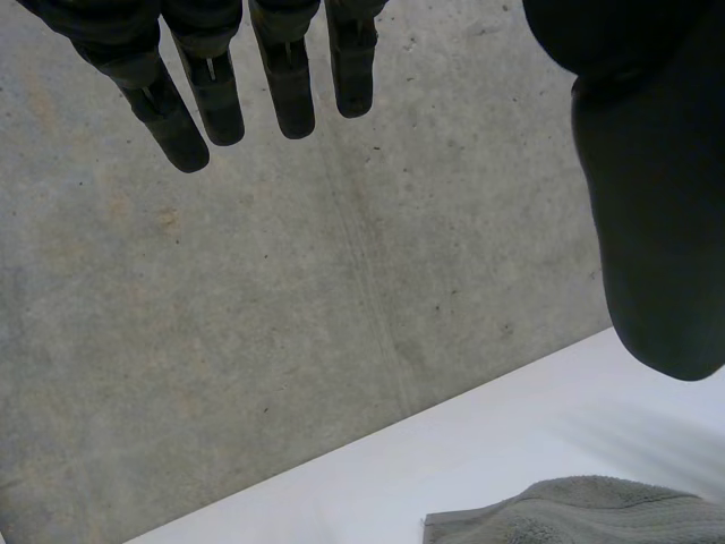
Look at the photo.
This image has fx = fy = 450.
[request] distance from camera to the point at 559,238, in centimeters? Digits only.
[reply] 78.7
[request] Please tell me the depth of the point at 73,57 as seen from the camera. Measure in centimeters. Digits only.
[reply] 57.1
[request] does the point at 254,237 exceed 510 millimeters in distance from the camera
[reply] yes
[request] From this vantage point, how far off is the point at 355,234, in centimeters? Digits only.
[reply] 68.7
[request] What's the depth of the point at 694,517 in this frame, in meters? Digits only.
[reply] 0.318
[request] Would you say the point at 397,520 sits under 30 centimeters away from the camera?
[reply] no
